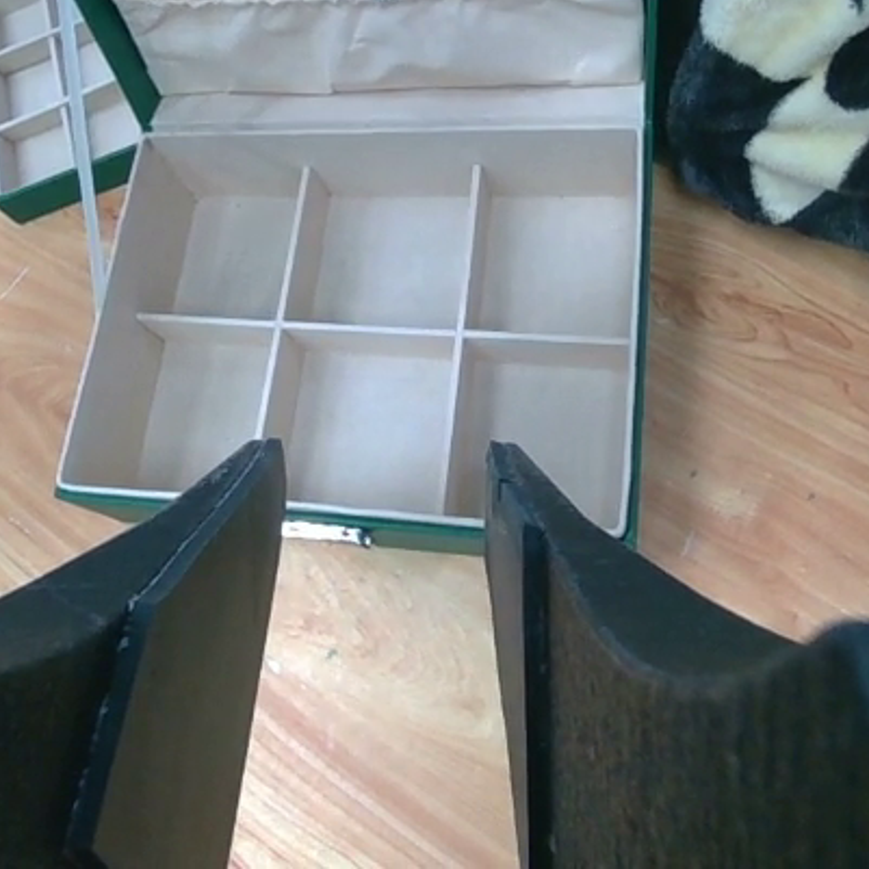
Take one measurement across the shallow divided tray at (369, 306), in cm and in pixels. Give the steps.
True span ≈ 23.2 cm
Edges: (101, 314), (638, 331)
Span in the image = √((638 - 101)² + (331 - 314)²) = 537 px
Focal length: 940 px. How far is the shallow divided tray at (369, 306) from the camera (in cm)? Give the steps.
Distance from the camera = focal length × true span / span in the image = 940 × 23.2 / 537 = 40.6 cm
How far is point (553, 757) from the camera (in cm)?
7.3
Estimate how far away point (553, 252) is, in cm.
42.1
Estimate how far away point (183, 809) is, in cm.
8.7
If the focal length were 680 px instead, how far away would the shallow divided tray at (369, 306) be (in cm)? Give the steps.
Distance from the camera = focal length × true span / span in the image = 680 × 23.2 / 537 = 29.4 cm
